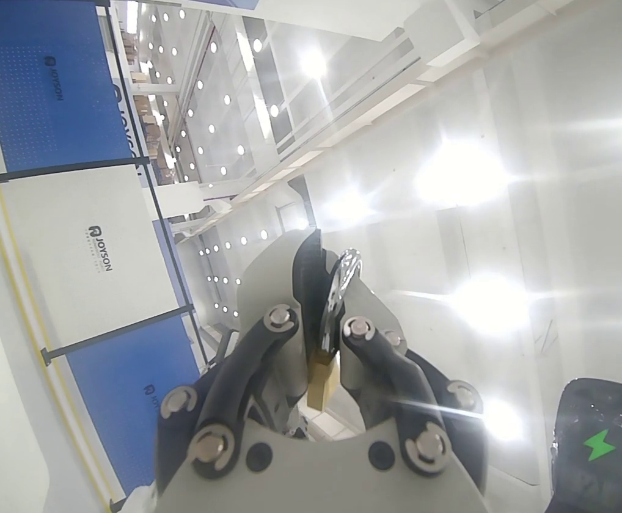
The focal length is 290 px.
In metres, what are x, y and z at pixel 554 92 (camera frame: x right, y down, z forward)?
(3.206, -2.172, 3.462)

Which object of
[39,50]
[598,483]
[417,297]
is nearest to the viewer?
[598,483]

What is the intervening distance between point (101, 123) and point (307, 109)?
177.99 inches

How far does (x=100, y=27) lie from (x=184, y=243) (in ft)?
23.048

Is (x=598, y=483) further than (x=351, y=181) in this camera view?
No

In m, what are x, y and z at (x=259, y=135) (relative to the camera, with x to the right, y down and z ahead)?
(-1.231, -2.913, 7.096)

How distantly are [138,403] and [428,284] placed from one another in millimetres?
4862

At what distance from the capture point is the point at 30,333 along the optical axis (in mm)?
2348

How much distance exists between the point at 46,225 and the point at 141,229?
0.688m

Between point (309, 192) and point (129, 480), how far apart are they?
611.0 centimetres

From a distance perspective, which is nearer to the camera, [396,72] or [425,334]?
[396,72]

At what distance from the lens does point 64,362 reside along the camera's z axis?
244.3 cm

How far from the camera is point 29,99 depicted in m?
2.287

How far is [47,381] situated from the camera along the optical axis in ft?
7.791

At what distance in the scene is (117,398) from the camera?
258.6cm

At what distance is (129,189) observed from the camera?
2649mm

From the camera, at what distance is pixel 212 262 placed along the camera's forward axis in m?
9.504

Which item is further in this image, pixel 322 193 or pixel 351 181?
pixel 322 193

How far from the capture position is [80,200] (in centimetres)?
248.3

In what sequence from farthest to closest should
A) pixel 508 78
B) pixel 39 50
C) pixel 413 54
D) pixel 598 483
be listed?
1. pixel 413 54
2. pixel 508 78
3. pixel 39 50
4. pixel 598 483

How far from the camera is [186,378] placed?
2.856 meters

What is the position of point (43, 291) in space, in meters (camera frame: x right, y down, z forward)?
(-2.163, 0.280, 2.382)

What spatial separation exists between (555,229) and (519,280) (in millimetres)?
969
